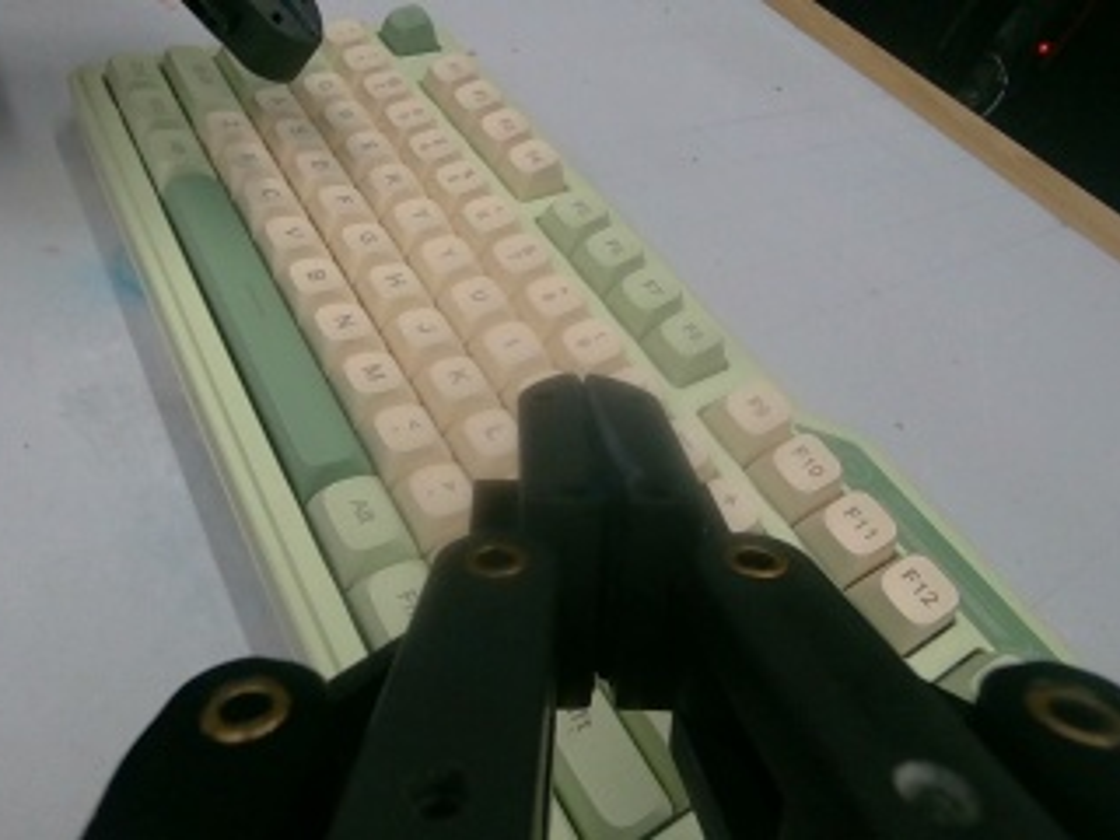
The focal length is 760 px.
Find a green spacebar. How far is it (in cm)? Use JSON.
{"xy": [323, 456], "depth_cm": 17.3}
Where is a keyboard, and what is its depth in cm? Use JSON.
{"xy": [393, 271], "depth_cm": 21.3}
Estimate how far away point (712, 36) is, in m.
0.43
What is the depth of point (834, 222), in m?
0.34
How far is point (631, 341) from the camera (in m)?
0.22
